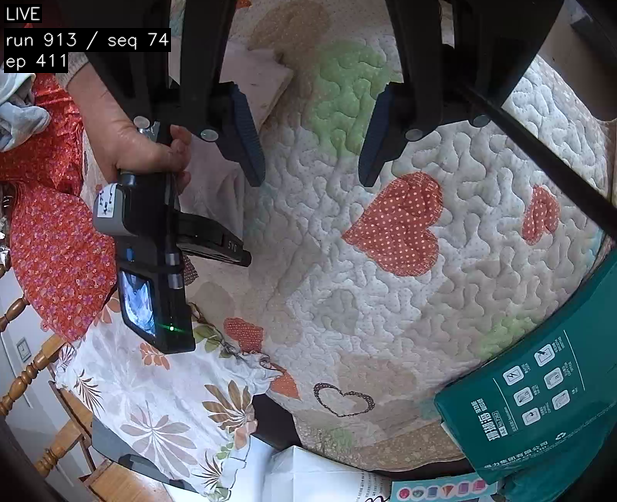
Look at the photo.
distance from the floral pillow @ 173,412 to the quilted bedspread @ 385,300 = 44.8 cm
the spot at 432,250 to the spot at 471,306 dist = 7.1 cm
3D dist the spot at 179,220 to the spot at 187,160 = 6.0 cm
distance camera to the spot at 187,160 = 16.8 cm
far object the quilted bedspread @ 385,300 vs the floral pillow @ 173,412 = The floral pillow
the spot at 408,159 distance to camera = 16.3 cm
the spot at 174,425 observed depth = 30.2 cm
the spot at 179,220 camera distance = 14.1 cm
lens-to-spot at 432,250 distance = 18.6 cm
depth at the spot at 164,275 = 13.5 cm
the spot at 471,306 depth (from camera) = 18.1 cm
